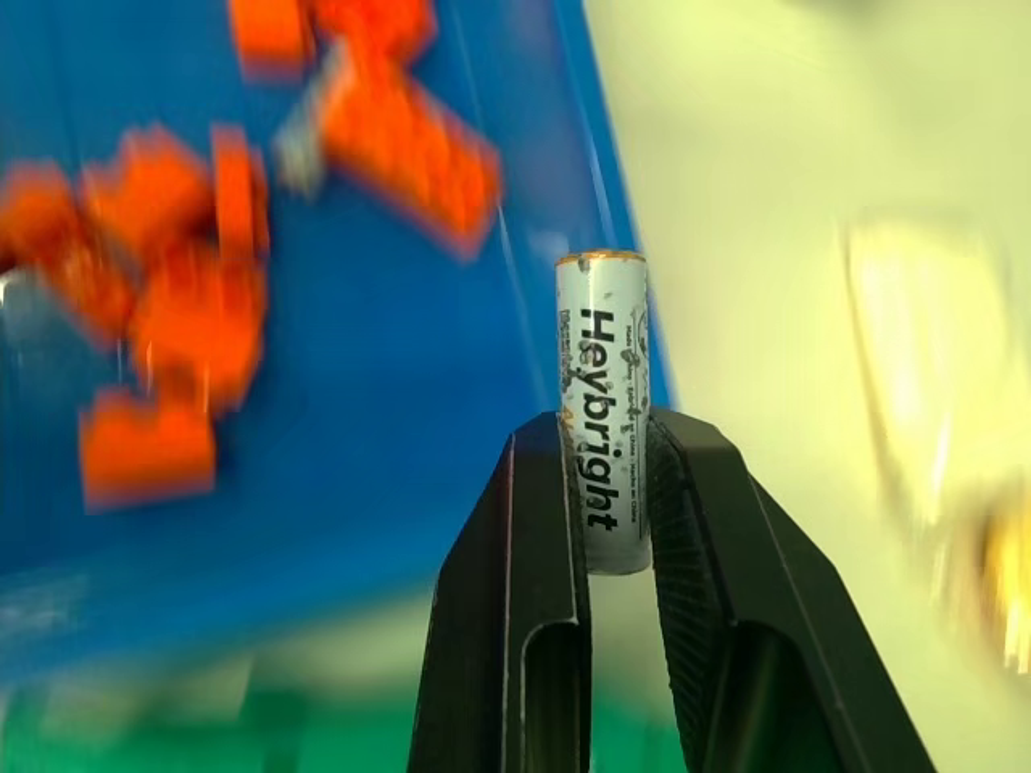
From this photo, how wide is the battery at (601, 411)? Give it in meters.
0.012 m

Please tell me how long the battery at (601, 411) is.
(a) 0.085 m
(b) 0.311 m
(c) 0.044 m
(d) 0.163 m
c

How far into the scene is the battery at (601, 411), counting from the camera?
(a) 0.087 m
(b) 0.055 m
(c) 0.022 m
(d) 0.035 m
a

